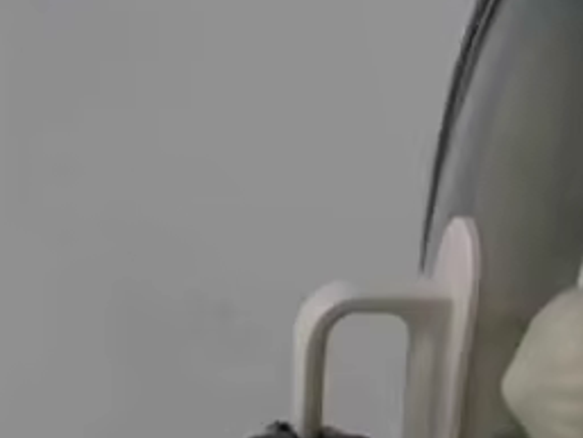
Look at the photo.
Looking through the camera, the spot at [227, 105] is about 52.3 centimetres away.
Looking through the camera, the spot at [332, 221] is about 54.0 centimetres away.
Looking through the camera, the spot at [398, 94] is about 52.7 centimetres away.
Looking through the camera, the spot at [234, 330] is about 54.8 centimetres away.
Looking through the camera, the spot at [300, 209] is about 53.7 centimetres away.
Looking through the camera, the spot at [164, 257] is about 53.9 centimetres away.
